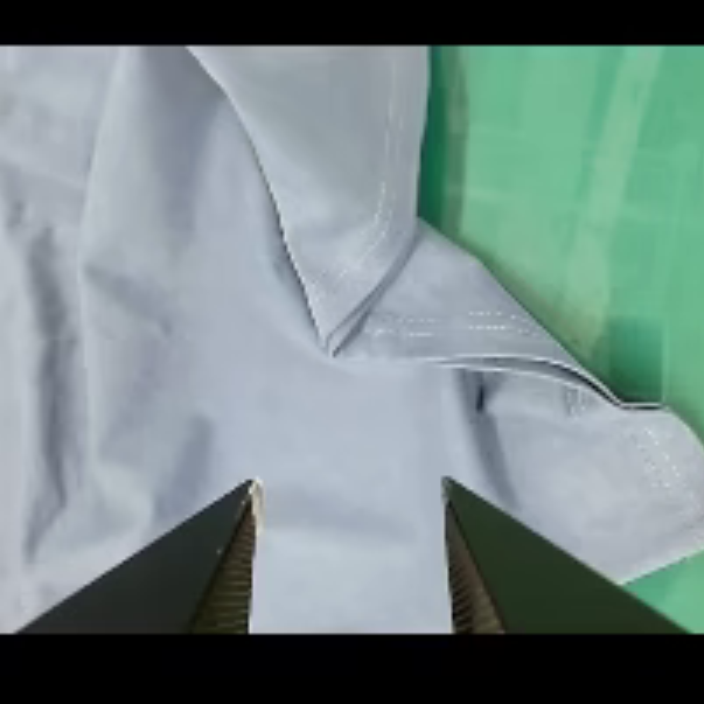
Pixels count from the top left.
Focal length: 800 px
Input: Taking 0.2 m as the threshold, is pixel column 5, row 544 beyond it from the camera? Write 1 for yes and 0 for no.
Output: 1
